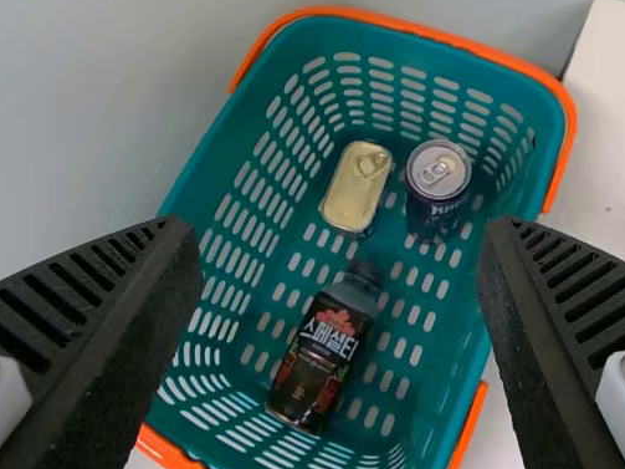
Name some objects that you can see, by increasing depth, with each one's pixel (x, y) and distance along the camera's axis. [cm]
dark blue can: [437, 172], 41.4 cm
dark plastic bottle: [316, 363], 44.1 cm
gold rectangular tin can: [349, 204], 51.6 cm

